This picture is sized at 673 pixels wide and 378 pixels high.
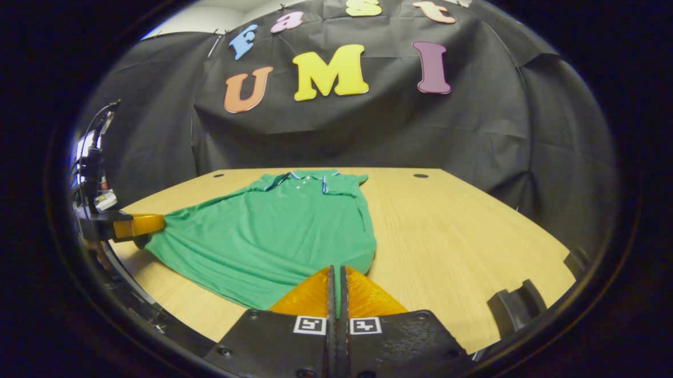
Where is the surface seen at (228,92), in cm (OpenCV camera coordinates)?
(-62.3, -62.8, 77.2)

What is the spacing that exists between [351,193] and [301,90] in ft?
2.054

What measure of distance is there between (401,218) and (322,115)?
617mm

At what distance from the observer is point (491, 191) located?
22.59 inches

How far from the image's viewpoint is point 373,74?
0.613 meters

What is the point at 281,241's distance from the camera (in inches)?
10.36

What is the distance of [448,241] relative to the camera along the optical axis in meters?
0.240

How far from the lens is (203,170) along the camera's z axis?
3.016ft

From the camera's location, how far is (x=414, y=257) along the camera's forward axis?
8.50 inches

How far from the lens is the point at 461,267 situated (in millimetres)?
177

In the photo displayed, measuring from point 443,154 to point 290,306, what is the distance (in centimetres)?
81.3

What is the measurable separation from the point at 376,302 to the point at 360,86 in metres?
0.802

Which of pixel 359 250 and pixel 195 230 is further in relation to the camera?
pixel 195 230

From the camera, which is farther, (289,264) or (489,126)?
(489,126)

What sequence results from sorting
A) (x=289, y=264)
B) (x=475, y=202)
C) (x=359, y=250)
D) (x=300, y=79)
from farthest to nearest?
(x=300, y=79) > (x=475, y=202) > (x=359, y=250) > (x=289, y=264)

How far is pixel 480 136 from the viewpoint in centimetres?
55.7

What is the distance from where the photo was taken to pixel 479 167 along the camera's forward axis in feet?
1.943

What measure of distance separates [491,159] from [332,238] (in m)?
0.744

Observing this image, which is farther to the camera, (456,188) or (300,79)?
(300,79)

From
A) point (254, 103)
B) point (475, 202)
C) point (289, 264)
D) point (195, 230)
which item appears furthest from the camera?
point (254, 103)

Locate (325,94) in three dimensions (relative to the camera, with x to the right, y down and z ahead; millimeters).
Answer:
(-52, -471, 702)

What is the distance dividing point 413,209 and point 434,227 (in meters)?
0.084

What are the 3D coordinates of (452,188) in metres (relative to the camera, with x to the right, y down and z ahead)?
(0.354, -0.003, 0.479)
